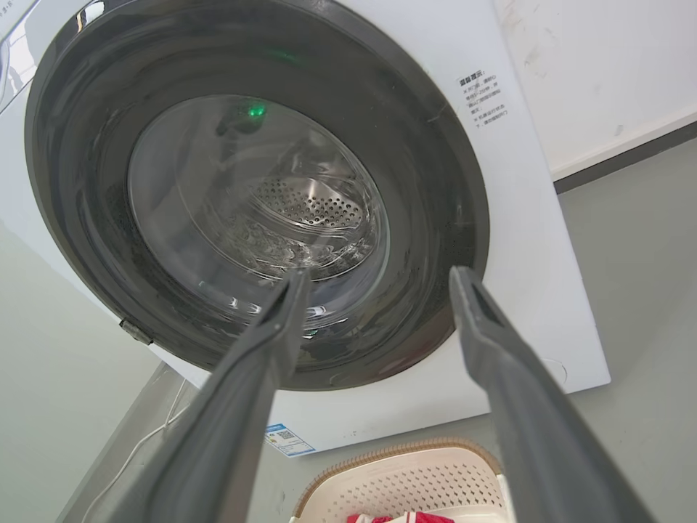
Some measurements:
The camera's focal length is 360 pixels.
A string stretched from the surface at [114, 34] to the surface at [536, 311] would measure 53.3 centimetres.
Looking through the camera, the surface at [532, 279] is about 42.4 centimetres away.
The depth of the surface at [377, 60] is 26.9 centimetres.
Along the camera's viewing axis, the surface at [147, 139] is 38.5 centimetres out.
